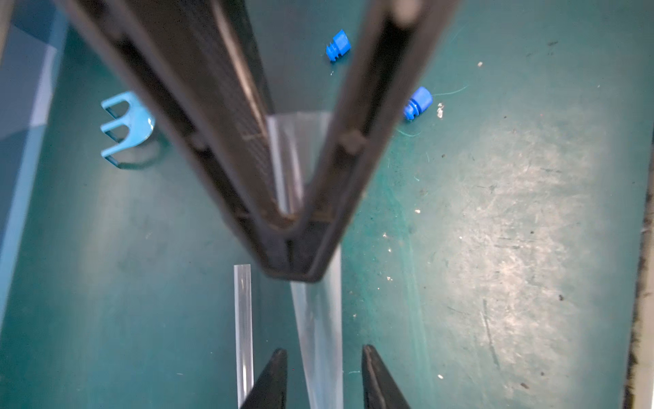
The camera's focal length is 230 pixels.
1. To move the light-blue garden fork located at (137, 118) onto the spot of the blue stopper located at (339, 46) by the shortest path, which way does it go in the image, right or left?
Right
2. Would the light-blue garden fork located at (137, 118) be in the half of this photo touching the neighbouring image if the neighbour went on the right?
No
3. Rotate this image 180 degrees: would the blue stopper located at (339, 46) then appear lower than the light-blue garden fork located at (137, 118)?
Yes
